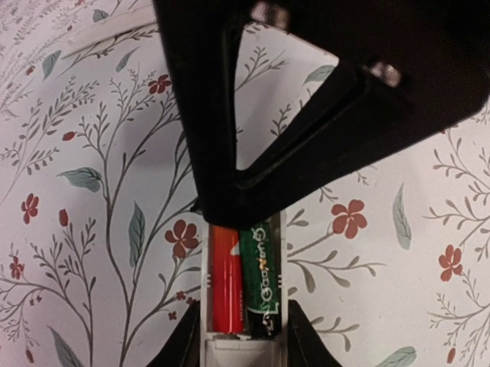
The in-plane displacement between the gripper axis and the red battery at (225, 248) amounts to 1 centimeter left and 3 centimeters up.
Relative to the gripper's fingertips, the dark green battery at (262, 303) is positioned 1 centimeter right, 2 centimeters up and 1 centimeter back.
